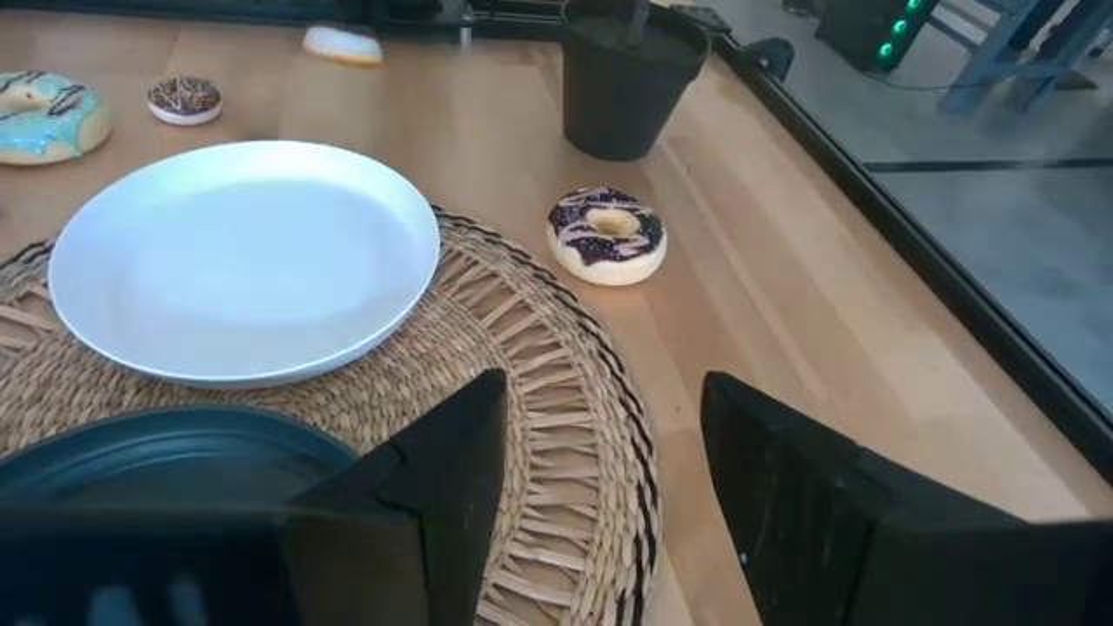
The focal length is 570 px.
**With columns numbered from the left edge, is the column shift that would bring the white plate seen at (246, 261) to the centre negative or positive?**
Positive

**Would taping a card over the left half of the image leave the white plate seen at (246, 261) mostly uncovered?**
No

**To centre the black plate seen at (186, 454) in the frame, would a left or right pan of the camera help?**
Left

